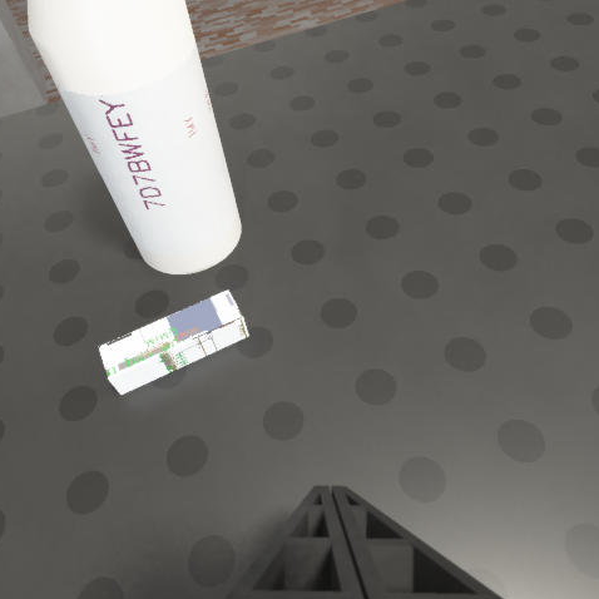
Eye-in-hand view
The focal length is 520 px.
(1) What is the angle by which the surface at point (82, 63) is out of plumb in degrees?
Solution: 0°
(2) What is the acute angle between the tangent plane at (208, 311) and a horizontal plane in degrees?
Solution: 0°
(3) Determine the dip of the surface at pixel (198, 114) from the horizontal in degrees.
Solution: 90°
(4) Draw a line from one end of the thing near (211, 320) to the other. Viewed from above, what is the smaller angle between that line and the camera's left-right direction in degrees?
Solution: 27°
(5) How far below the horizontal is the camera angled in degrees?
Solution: 53°
